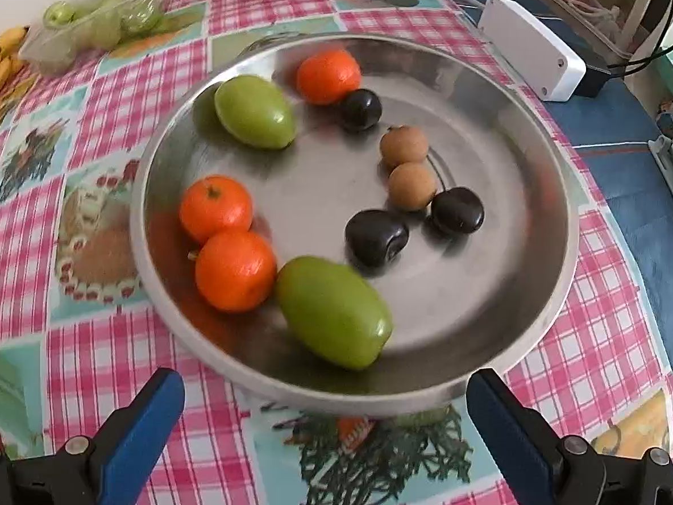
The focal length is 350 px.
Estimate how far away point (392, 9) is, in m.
0.268
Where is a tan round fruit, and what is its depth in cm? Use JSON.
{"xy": [402, 145], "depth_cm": 17.6}
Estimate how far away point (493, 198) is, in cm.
18.4
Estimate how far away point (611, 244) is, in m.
0.172
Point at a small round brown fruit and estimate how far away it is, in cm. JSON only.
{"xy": [411, 183], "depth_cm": 16.8}
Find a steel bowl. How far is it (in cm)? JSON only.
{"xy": [474, 302], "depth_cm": 16.3}
